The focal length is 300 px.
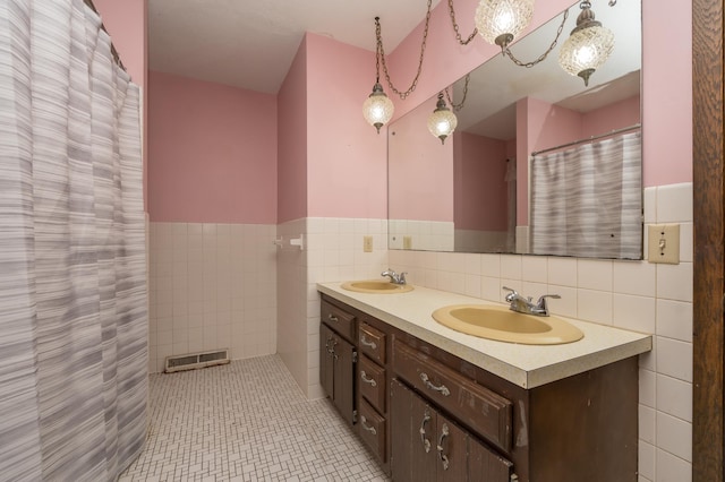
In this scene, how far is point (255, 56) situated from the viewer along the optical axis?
94.0 inches

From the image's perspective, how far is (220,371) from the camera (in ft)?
8.23

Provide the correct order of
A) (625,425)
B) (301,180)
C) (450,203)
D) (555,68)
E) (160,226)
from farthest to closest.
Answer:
(160,226)
(301,180)
(450,203)
(555,68)
(625,425)

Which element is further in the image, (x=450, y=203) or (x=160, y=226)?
(x=160, y=226)

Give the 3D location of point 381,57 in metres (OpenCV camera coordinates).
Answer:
(0.14, -1.42, 2.31)

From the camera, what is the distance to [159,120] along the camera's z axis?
2566 mm

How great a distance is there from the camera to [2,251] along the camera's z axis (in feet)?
2.42

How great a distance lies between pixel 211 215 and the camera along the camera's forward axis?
8.98 feet

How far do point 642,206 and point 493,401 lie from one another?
789mm

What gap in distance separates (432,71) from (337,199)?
1.03 metres

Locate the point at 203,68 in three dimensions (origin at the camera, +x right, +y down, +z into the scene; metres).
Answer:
(-1.35, -1.47, 2.54)

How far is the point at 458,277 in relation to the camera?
167 centimetres

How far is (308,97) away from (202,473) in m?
2.21

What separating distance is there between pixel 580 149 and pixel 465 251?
709 millimetres

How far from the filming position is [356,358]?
156 cm

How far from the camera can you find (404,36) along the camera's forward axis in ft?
7.04

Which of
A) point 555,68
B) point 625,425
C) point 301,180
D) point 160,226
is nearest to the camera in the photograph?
point 625,425

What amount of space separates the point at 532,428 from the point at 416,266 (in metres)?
1.32

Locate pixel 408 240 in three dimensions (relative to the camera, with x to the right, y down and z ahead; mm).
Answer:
(325, -4, 2123)

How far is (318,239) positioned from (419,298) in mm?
842

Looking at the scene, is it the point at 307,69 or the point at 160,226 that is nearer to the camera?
the point at 307,69

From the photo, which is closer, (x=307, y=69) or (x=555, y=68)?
(x=555, y=68)

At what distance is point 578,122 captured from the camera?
115cm
